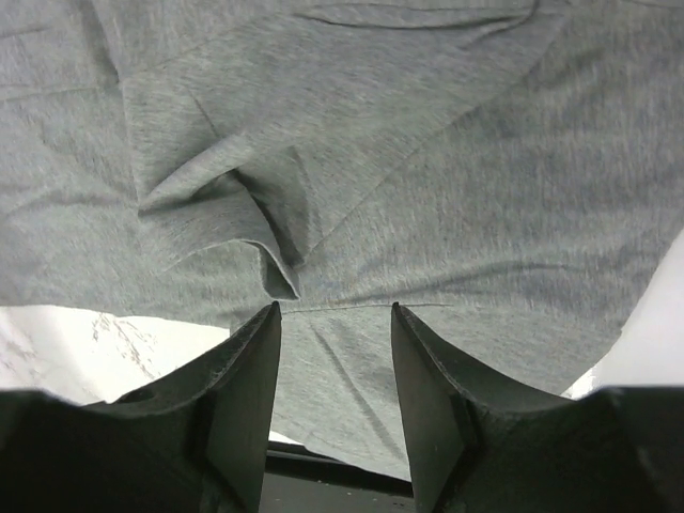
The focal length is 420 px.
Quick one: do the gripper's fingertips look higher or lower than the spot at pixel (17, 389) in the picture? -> The gripper's fingertips are higher in the picture.
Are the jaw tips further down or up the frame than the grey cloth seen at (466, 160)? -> The jaw tips are further down in the frame.
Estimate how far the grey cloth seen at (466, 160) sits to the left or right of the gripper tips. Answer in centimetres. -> It comes to 5.3 centimetres to the right.
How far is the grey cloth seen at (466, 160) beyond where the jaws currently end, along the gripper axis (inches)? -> It's 2.3 inches.
